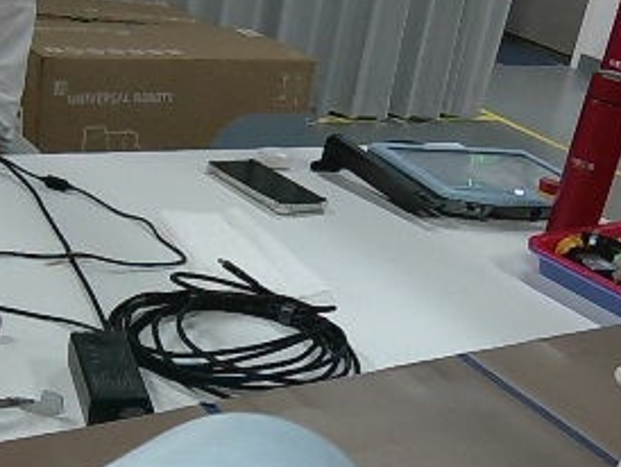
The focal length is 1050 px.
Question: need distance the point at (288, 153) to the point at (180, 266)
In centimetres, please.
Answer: 46.8 centimetres

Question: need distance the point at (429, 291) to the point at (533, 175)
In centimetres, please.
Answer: 45.1 centimetres

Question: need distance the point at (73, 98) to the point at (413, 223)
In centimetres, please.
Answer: 180.1 centimetres

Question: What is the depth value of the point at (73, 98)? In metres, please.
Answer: 2.928 metres

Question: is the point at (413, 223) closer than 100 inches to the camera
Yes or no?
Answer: Yes

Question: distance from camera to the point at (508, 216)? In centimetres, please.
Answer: 139.5 centimetres

